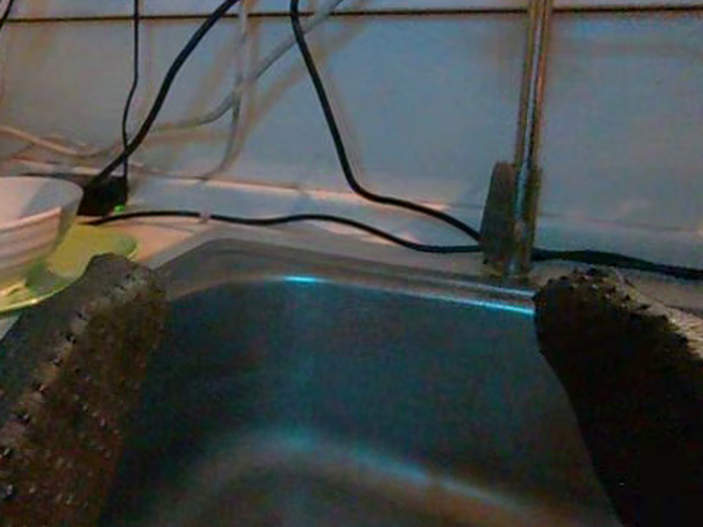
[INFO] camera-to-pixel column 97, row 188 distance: 23.3 in.
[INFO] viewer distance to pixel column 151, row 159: 23.7 in.
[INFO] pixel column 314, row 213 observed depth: 21.8 in.
